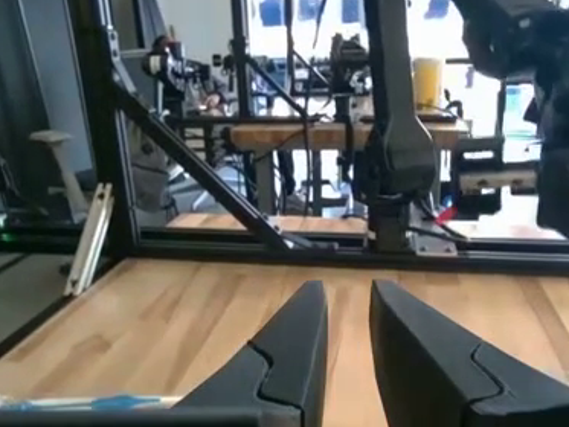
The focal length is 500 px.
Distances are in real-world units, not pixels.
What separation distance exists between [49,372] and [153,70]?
134.1cm

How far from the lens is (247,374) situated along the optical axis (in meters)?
0.065

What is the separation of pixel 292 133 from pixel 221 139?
297mm

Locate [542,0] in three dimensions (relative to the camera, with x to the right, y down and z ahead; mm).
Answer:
(183, -151, 344)

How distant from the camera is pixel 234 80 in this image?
2.007 m

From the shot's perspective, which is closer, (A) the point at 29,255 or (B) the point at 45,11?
(A) the point at 29,255

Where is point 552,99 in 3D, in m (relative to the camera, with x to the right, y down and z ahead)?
(0.158, -0.067, 0.284)

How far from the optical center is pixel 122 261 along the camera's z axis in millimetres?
678

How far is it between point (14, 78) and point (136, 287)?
2779 millimetres

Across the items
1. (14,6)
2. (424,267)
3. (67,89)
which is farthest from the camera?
(67,89)

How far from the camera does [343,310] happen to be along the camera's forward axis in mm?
528

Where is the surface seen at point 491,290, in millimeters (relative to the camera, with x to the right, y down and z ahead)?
(234, 87, 548)

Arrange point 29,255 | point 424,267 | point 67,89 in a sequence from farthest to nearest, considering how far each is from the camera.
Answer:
point 67,89 → point 29,255 → point 424,267

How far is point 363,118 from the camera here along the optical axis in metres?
1.573

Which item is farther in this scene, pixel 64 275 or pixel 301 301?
pixel 64 275

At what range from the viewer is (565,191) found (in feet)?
0.894

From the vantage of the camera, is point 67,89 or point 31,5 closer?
point 31,5

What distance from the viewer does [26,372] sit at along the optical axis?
1.492 ft

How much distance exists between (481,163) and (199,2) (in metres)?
3.533

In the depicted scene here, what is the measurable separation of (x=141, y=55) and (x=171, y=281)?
1220 mm

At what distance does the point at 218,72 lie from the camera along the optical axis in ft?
6.798

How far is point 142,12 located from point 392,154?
11.109 ft

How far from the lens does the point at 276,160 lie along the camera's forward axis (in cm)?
177.5
